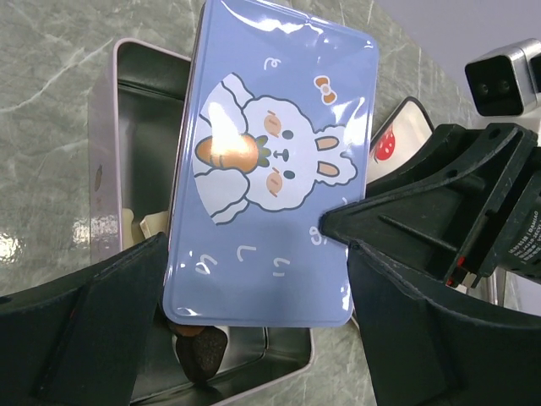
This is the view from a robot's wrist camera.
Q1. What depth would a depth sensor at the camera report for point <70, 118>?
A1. About 190 mm.

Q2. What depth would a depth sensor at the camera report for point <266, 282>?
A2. About 185 mm.

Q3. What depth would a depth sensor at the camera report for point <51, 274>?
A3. About 169 mm.

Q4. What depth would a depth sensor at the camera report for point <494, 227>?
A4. About 190 mm.

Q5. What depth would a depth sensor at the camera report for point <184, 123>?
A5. About 177 mm.

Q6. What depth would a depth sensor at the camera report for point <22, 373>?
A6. About 64 mm.

